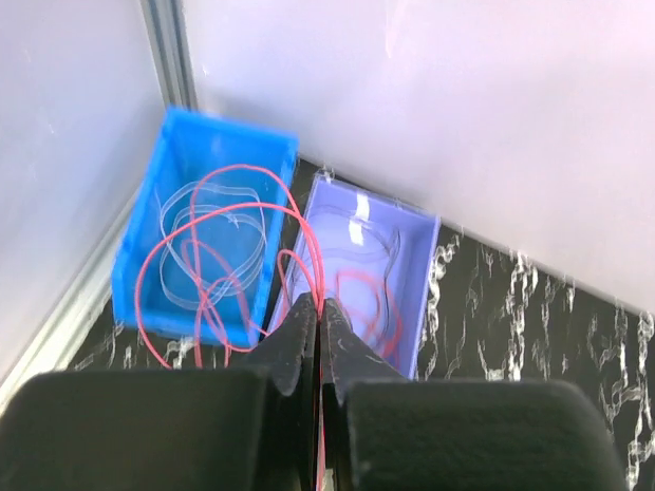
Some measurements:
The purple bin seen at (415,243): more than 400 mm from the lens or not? Yes.
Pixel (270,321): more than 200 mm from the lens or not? Yes.
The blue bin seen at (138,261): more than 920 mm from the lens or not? No.
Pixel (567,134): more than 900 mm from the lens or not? No.
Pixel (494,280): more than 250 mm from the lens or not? Yes.
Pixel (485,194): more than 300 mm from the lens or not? Yes.
